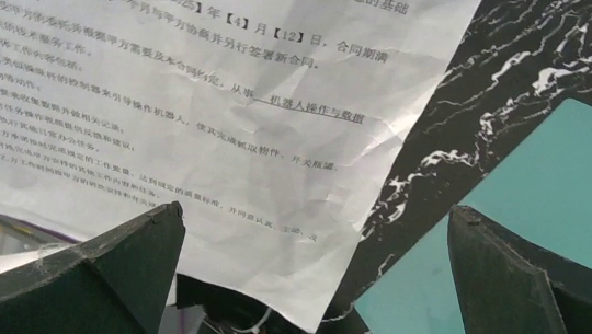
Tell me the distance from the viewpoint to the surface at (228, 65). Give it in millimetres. Looks like 160 mm.
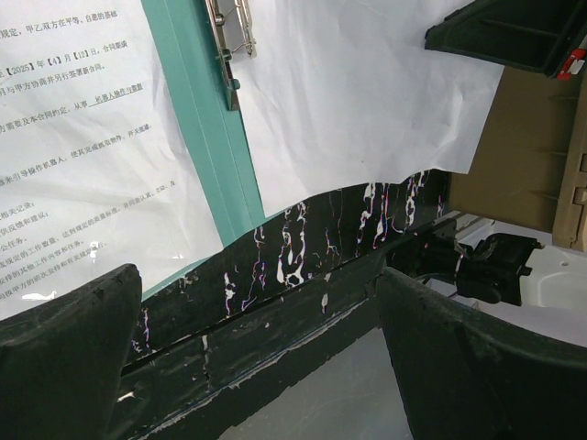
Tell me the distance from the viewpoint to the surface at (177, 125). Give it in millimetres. Looks like 278 mm.
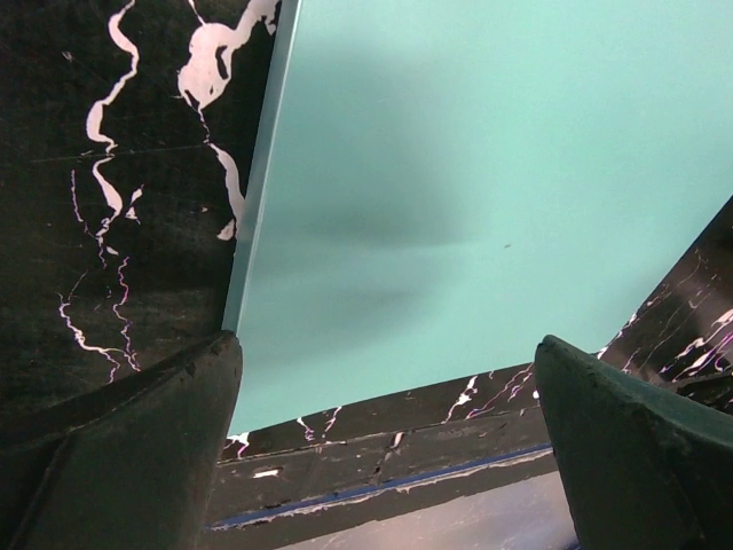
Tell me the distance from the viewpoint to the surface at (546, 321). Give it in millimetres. Looks like 247 mm.
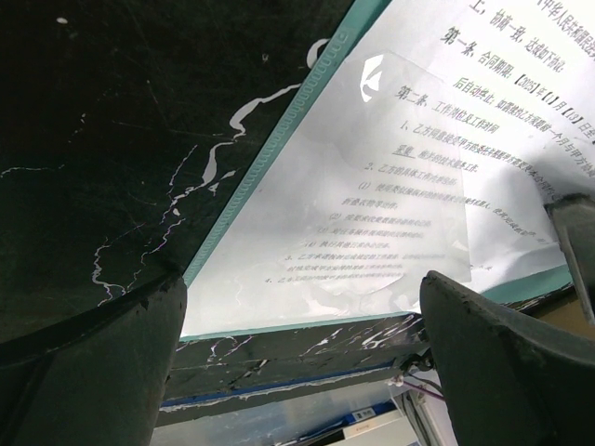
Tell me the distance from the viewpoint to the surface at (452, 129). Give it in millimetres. Looks like 131 mm.
